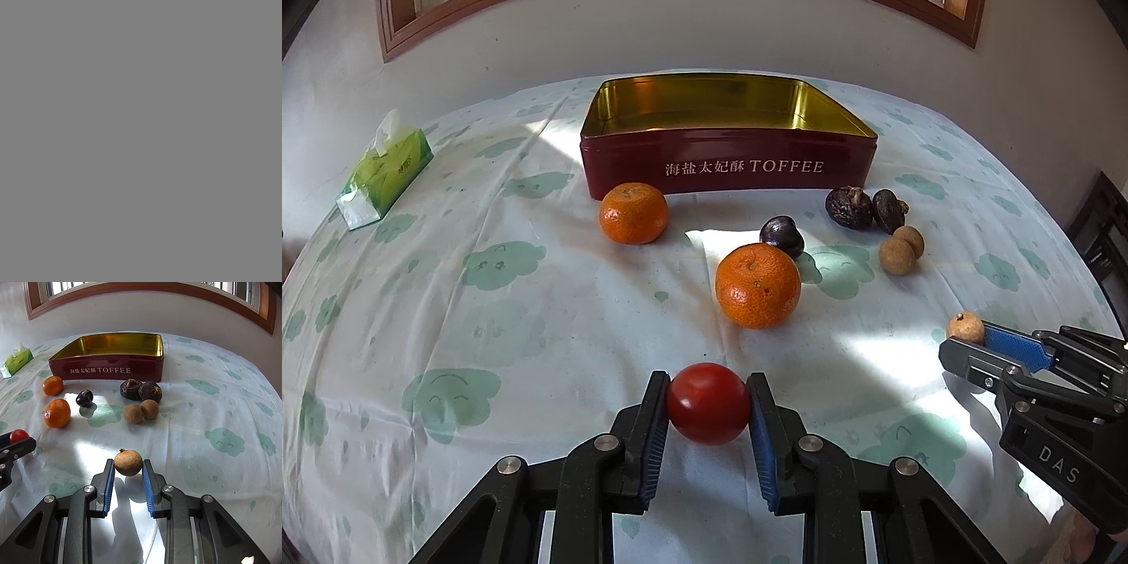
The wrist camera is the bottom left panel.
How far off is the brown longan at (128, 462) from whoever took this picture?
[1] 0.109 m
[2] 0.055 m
[1] 0.109 m
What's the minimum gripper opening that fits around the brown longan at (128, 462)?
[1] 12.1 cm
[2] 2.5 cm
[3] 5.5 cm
[2] 2.5 cm
